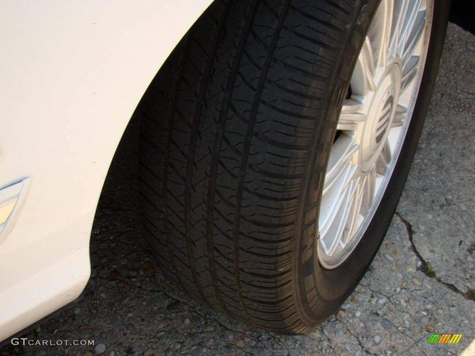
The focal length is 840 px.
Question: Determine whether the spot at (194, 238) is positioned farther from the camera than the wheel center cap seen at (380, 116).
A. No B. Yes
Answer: A. No

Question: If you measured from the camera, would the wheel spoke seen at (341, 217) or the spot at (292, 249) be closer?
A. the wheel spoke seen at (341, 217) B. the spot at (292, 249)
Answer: B. the spot at (292, 249)

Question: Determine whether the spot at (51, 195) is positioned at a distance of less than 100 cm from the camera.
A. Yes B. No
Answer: A. Yes

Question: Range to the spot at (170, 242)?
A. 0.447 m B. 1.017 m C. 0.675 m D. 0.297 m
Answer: B. 1.017 m

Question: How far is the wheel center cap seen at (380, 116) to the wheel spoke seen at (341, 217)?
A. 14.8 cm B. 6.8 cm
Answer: A. 14.8 cm

